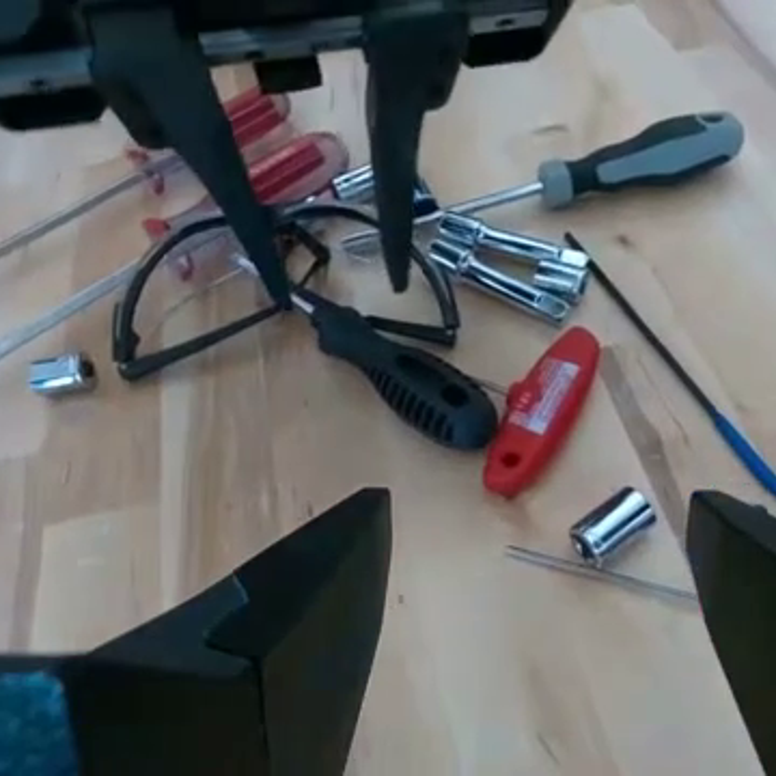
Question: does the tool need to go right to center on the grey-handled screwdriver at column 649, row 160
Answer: yep

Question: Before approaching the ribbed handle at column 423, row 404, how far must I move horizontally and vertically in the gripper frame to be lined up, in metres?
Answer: The gripper should go 0.031 m left and 0.039 m down.

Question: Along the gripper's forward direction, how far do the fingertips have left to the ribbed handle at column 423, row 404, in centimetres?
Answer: The ribbed handle at column 423, row 404: 14.5 cm.

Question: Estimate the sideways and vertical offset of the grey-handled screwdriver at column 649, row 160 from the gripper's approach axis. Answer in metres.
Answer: Shift 0.072 m right and 0.043 m up.

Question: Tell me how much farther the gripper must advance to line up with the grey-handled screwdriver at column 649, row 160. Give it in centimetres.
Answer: Approximately 25.7 cm.

